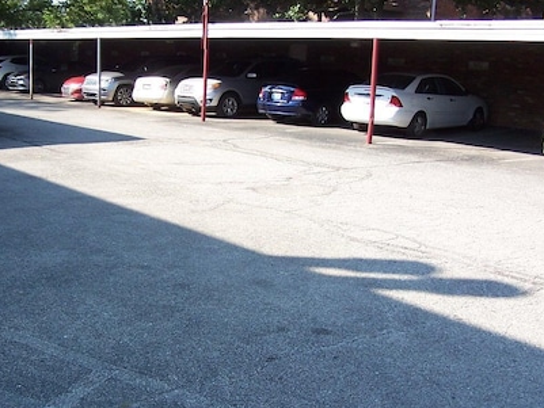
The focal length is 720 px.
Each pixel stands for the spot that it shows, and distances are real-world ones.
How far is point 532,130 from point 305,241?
14559 millimetres

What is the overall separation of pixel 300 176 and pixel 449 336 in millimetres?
6632

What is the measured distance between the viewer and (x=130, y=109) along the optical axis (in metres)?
24.2

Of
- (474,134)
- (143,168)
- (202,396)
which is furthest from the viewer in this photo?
(474,134)

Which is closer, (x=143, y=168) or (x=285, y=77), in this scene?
(x=143, y=168)

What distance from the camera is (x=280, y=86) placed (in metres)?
19.8

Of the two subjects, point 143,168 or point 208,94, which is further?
point 208,94

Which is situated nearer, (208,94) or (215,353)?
(215,353)

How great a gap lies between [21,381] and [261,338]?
1.63 meters

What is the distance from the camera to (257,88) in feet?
72.0

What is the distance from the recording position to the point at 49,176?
1070cm

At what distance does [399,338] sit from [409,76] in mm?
13430

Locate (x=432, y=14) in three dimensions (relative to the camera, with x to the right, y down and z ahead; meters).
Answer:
(5.93, -7.05, 27.26)

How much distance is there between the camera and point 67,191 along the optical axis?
965 cm

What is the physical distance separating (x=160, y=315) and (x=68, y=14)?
118ft

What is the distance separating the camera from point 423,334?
516 cm

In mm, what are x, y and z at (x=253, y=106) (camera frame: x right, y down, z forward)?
(-594, -3006, 22248)

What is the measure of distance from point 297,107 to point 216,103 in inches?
114

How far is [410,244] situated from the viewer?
7.63m

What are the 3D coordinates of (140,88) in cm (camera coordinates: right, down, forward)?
(-423, -370, 2303)

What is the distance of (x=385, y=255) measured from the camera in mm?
7178

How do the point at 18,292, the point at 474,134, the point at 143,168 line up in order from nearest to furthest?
the point at 18,292 → the point at 143,168 → the point at 474,134

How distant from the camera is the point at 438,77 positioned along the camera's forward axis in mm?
18313
